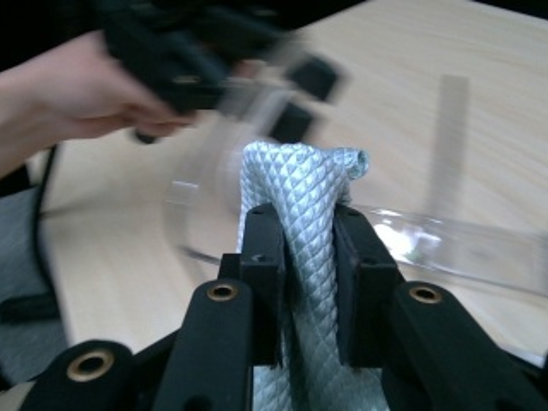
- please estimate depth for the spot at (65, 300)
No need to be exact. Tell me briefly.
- 271 mm.
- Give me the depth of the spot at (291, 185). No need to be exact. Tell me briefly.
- 94 mm from the camera.
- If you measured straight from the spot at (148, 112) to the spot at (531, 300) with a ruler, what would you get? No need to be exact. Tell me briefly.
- About 262 mm, straight-line.
